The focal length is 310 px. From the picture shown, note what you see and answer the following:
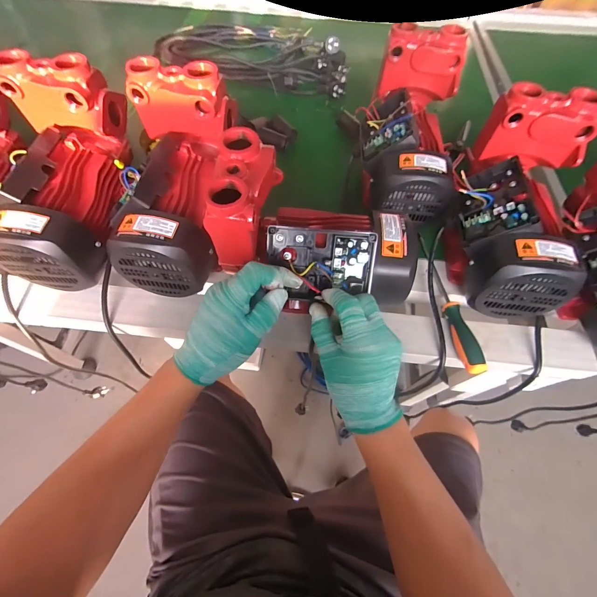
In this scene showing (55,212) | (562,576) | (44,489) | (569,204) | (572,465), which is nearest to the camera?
(44,489)

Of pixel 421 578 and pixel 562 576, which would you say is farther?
pixel 562 576

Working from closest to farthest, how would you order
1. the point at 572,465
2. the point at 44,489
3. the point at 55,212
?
1. the point at 44,489
2. the point at 55,212
3. the point at 572,465

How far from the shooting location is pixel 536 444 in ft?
3.323

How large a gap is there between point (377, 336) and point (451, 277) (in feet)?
0.817

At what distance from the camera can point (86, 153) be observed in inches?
16.92

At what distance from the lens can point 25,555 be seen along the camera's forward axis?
0.795 feet

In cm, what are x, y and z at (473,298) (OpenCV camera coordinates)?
(23.6, 0.0, 41.2)

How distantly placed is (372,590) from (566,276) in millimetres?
448

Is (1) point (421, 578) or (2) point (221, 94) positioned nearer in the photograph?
(1) point (421, 578)

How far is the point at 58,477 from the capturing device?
268 millimetres

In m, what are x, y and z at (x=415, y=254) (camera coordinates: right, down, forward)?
(0.138, -0.051, 0.360)

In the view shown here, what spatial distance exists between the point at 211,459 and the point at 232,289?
13.89 inches

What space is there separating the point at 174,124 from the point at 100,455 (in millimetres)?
402

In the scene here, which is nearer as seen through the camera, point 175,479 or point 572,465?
point 175,479

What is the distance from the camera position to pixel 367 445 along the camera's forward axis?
1.037 ft

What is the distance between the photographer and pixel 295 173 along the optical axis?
0.584m

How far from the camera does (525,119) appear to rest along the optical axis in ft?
1.263

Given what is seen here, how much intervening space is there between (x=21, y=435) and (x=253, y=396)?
3.164 ft

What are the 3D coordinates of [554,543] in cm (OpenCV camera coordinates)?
(75.3, 72.1, 89.8)

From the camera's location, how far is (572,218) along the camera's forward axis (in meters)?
0.430

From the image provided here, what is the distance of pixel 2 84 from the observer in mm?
367

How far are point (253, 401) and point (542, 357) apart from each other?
0.902 metres
